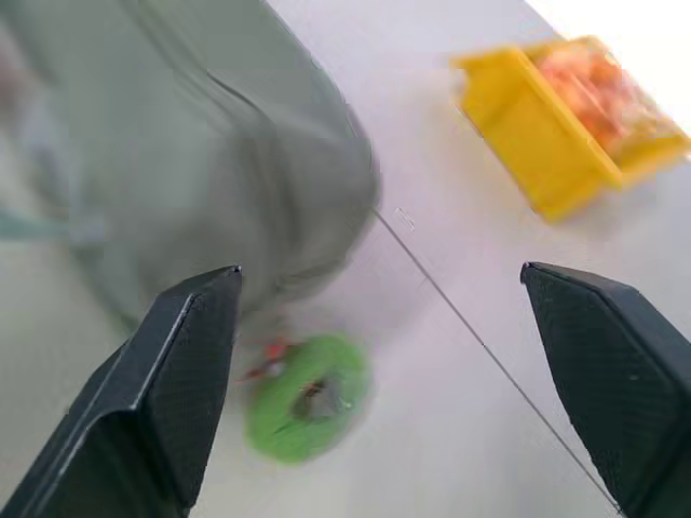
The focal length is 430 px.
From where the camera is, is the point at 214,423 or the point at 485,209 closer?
the point at 214,423

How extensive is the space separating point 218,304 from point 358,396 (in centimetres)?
17.9

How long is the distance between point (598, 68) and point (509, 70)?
9.2 cm

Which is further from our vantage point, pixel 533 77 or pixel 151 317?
pixel 533 77

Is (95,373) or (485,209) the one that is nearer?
(95,373)

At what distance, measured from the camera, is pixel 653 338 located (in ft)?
0.207

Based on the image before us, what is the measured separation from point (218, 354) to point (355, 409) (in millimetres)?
174

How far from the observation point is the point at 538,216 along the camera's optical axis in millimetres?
386

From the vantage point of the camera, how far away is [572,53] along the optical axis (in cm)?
37.4

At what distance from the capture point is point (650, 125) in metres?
0.378

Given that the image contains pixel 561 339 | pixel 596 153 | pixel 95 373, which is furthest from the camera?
pixel 596 153

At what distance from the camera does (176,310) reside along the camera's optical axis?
2.78 inches

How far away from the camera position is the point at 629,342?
0.211ft

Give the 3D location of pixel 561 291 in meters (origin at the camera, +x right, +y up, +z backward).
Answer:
(0.044, -0.007, -0.084)

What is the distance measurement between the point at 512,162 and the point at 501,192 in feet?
0.107

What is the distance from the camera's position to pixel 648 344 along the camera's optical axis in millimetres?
62

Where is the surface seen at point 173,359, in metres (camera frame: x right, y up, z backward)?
(-0.025, -0.015, -0.064)

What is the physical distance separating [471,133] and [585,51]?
0.120 m

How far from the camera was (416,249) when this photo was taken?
0.321 meters

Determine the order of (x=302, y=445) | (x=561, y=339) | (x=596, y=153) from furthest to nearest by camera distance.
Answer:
(x=596, y=153) → (x=302, y=445) → (x=561, y=339)

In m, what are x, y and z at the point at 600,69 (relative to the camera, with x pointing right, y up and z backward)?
(0.234, 0.170, -0.378)

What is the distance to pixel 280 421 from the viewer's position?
0.223 m

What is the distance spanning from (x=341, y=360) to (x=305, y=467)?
0.060m
